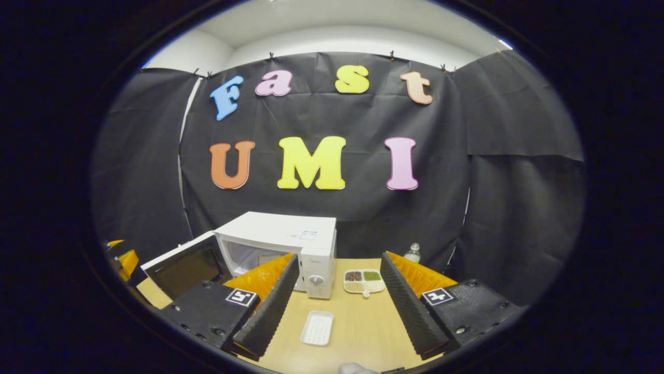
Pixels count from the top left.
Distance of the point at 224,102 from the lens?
0.740 m or so.
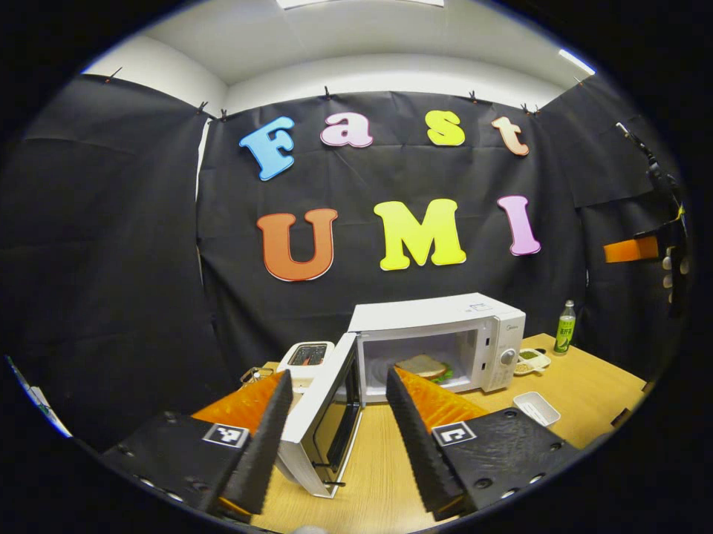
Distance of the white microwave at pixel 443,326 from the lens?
0.447 m or so.
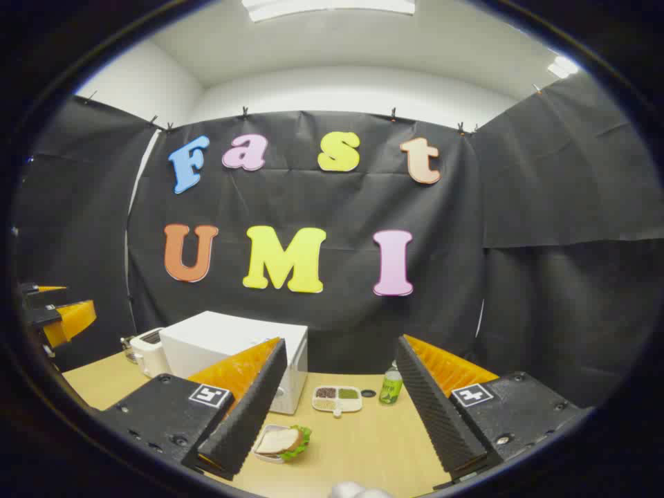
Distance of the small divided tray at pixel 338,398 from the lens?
0.574 m or so.
